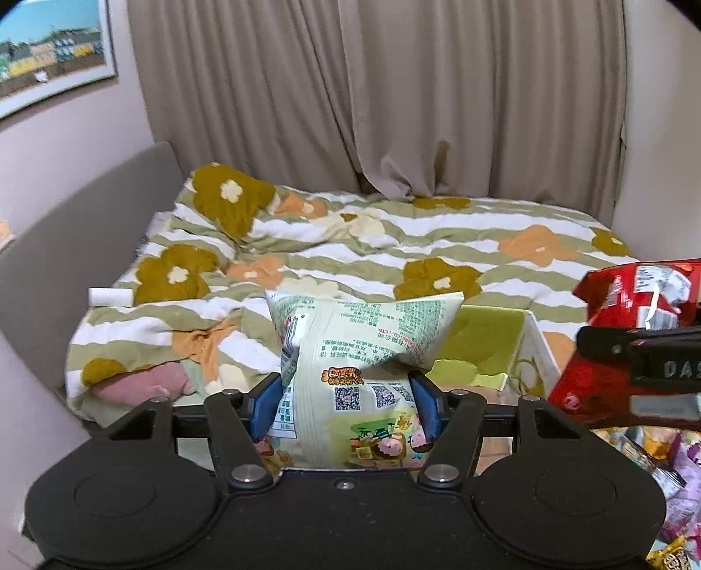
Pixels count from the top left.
Weighing pixel [423, 195] against pixel [413, 274] for camera distance, the nearer is pixel [413, 274].
In camera coordinates, pixel [148, 174] has a depth of 43.1 in.
Depth comparison of pixel [448, 247] and pixel [303, 450]: the farther is pixel [448, 247].
Pixel [613, 239] lies at roughly 35.9 in from the camera.
Seen from the camera, pixel [412, 217] lies at a depth of 42.9 in.
Pixel [423, 195] and pixel [448, 247] are 15.6 in apart.
